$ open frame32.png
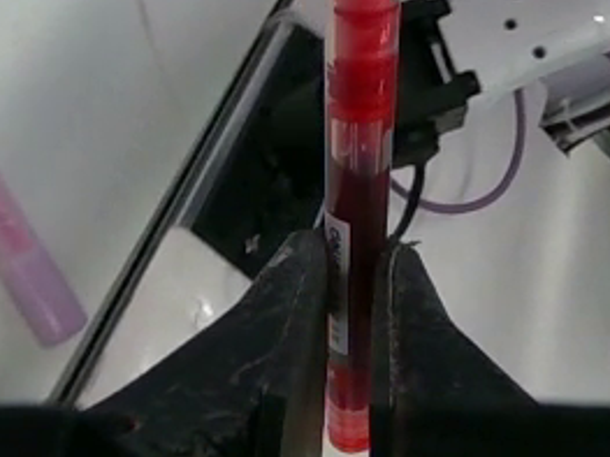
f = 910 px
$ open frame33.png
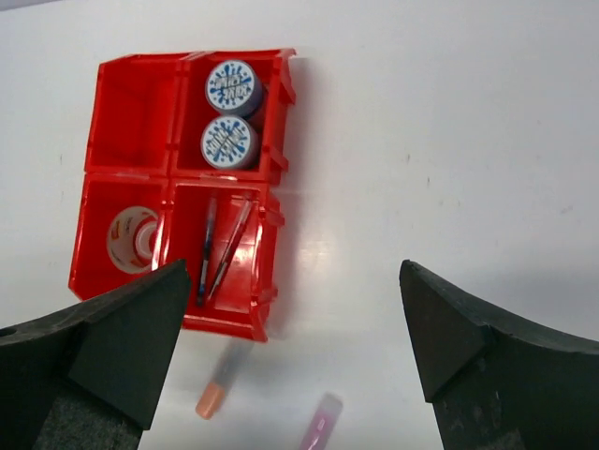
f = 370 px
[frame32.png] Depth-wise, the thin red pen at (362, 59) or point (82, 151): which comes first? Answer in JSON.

{"estimate": "thin red pen at (362, 59)"}

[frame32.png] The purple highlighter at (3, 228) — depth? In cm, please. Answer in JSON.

{"estimate_cm": 44.4}

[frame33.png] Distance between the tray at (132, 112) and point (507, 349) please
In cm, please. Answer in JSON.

{"estimate_cm": 55.0}

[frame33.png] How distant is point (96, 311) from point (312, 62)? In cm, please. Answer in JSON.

{"estimate_cm": 45.7}

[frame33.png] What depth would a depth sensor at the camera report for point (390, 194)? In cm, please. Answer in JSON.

{"estimate_cm": 43.9}

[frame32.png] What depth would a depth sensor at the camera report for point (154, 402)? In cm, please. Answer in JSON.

{"estimate_cm": 8.4}

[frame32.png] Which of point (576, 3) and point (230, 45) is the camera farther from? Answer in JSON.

{"estimate": "point (230, 45)"}

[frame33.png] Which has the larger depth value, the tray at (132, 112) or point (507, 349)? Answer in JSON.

{"estimate": "tray at (132, 112)"}

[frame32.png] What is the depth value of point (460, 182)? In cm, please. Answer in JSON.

{"estimate_cm": 72.6}

